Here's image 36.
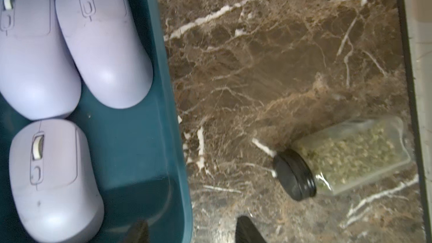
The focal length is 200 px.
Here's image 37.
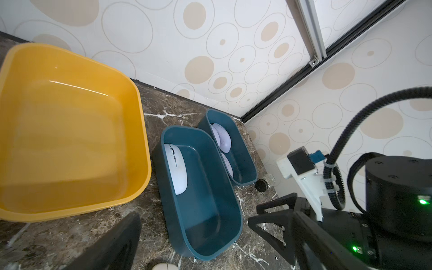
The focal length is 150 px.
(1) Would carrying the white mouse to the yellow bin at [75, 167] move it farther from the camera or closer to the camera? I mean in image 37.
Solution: closer
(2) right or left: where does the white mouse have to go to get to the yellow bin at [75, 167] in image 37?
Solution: left
